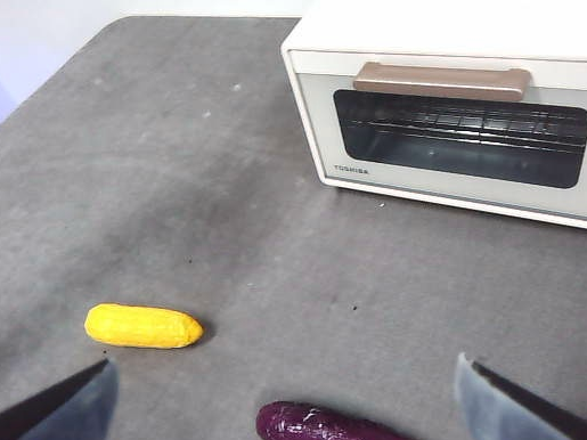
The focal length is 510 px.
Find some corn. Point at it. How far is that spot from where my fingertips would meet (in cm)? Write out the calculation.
Where the fingertips would meet: pixel (292, 371), depth ~ 13.4 cm
Corn: pixel (113, 324), depth ~ 53.2 cm
Ahead = object depth - fingertip depth = 53.2 - 13.4 = 39.8 cm
Right of the fingertips ~ -18.5 cm
Down from the fingertips ~ 2.8 cm
Total distance = sqrt(ahead**2 + right**2 + down**2) = sqrt(39.8**2 + (-18.5)**2 + 2.8**2) = 44.0 cm
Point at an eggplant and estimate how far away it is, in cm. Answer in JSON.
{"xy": [292, 426], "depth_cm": 42.0}
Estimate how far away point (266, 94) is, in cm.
77.5
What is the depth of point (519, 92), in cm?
37.1
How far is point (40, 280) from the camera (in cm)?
65.6
